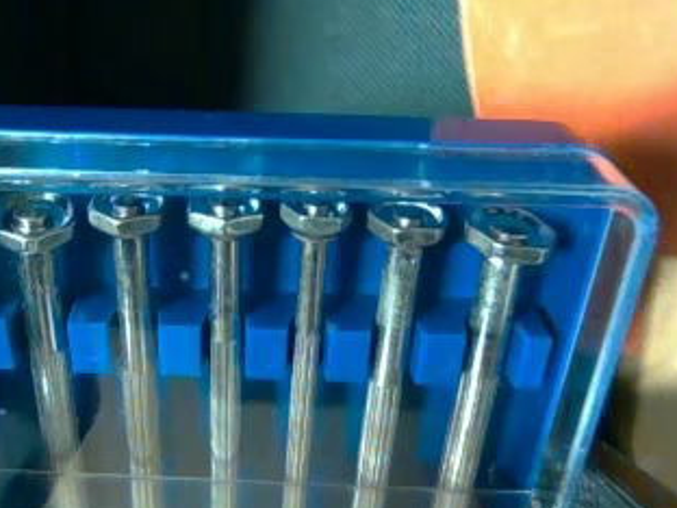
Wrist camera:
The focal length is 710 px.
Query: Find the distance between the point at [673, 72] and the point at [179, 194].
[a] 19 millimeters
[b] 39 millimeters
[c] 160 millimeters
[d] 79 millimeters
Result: d
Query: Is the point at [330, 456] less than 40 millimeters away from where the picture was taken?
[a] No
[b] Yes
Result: a
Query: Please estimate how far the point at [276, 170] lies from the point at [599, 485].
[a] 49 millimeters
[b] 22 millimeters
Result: a
